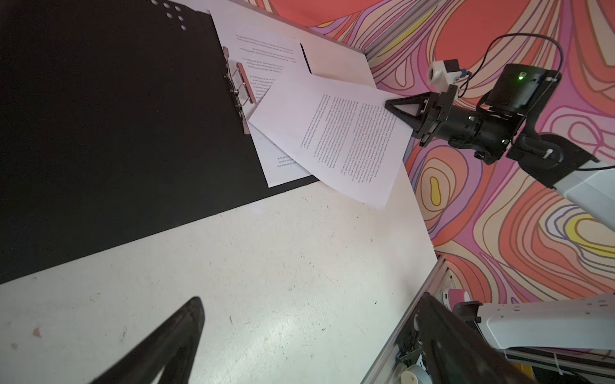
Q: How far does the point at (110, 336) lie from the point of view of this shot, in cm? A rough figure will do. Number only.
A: 20
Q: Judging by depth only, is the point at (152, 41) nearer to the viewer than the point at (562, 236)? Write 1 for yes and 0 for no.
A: 1
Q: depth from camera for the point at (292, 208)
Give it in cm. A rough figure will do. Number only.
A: 38
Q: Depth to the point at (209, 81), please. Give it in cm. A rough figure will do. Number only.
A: 33
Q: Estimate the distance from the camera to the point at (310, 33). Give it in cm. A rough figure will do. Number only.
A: 56
